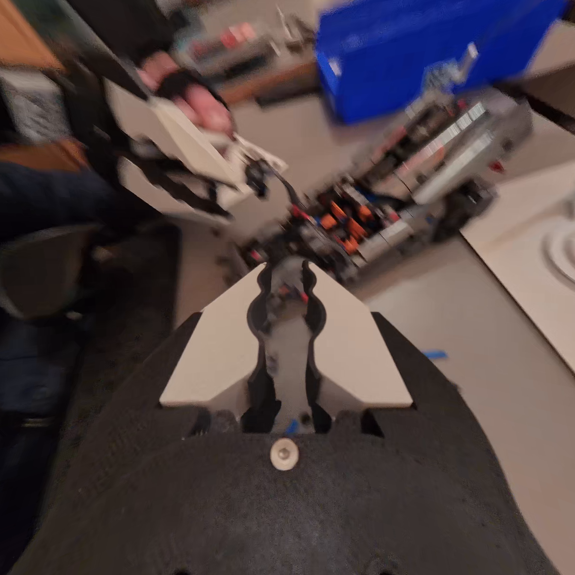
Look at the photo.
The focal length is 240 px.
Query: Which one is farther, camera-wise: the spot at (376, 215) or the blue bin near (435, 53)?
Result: blue bin near (435, 53)
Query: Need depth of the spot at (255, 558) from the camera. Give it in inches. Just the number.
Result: 1.5
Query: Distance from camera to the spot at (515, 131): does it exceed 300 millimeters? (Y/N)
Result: N.
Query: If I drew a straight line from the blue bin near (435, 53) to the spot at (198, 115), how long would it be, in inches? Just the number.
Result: 14.1
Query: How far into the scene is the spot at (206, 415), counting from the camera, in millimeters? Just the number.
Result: 62
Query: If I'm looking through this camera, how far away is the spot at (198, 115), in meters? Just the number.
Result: 0.172
